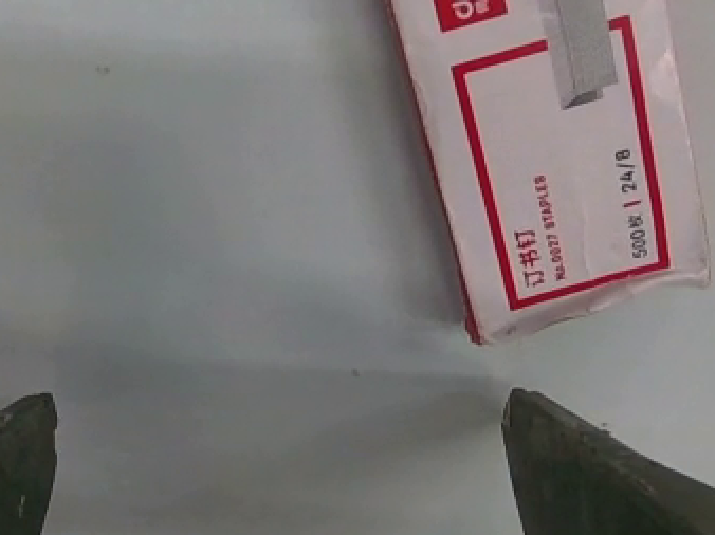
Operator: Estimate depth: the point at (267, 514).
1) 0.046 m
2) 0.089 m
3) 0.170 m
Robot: 3
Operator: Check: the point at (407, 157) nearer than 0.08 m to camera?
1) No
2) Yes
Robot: 1
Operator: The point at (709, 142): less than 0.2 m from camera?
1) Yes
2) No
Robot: 1
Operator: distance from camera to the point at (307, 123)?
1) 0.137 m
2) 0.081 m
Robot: 1
